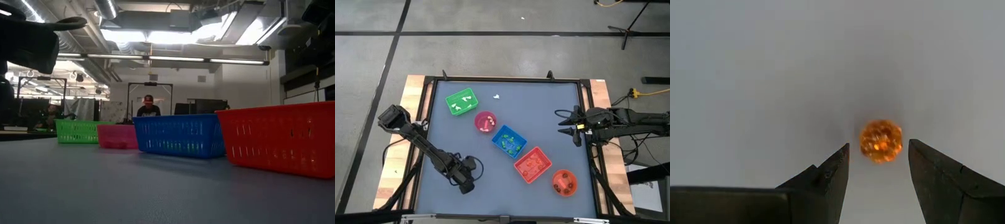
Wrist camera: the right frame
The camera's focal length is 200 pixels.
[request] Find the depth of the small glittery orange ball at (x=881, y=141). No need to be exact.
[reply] Maybe 4 inches.
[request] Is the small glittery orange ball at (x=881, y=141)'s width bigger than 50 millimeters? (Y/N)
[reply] N
